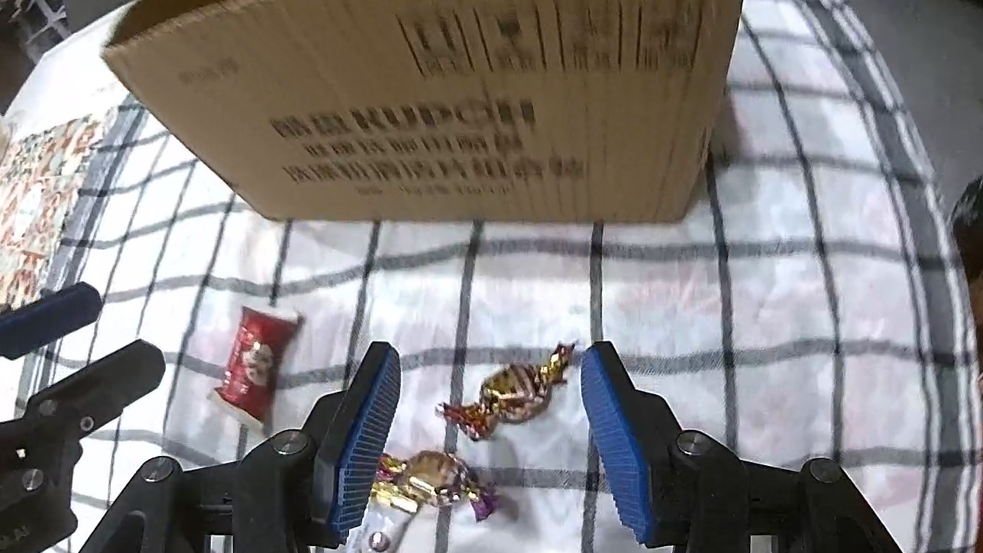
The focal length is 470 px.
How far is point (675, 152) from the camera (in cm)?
15.8
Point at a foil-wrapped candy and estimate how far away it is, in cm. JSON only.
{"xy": [515, 394], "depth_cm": 17.9}
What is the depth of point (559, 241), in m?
0.22
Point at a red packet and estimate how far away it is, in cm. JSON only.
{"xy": [260, 342], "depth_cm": 20.9}
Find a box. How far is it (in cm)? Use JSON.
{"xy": [489, 18], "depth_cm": 11.5}
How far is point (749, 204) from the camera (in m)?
0.21
